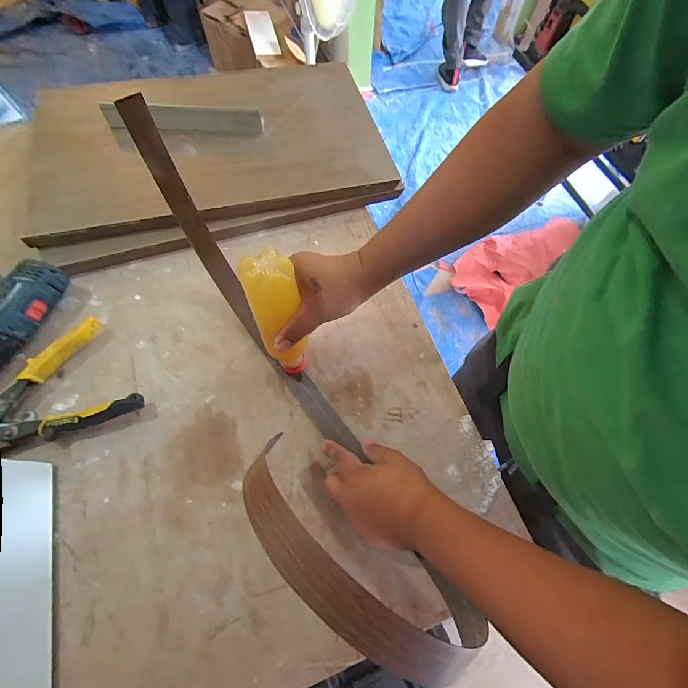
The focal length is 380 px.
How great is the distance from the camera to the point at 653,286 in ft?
0.65

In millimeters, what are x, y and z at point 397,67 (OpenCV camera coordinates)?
(303, -1512, 2106)

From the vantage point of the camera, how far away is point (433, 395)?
48.5 cm

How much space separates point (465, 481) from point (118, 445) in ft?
1.34

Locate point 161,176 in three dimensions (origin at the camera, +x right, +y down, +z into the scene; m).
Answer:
(-0.208, -0.191, 0.451)

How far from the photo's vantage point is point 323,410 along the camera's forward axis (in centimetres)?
47.0

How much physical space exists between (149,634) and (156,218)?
508mm

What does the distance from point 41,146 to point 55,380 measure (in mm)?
424

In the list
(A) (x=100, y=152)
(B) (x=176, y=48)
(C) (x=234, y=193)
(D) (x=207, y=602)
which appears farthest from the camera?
(B) (x=176, y=48)

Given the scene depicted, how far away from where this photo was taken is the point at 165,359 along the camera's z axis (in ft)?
1.65

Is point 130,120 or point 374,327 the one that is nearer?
point 130,120

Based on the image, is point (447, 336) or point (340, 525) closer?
point (340, 525)

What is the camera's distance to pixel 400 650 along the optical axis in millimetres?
203

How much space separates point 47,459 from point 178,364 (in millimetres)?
172

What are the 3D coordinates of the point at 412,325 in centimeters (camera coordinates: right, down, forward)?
(10.0, -2.5, 53.4)

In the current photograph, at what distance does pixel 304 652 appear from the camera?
360mm

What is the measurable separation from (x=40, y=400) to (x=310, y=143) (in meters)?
0.54

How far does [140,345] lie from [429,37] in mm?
2646

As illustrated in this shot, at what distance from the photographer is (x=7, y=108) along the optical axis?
76.25 inches

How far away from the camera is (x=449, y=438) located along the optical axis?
1.496 feet

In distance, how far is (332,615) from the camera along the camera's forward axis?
20.5cm

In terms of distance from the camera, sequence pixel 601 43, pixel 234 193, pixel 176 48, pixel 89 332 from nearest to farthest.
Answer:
pixel 601 43, pixel 89 332, pixel 234 193, pixel 176 48

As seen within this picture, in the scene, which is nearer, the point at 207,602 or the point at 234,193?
the point at 207,602
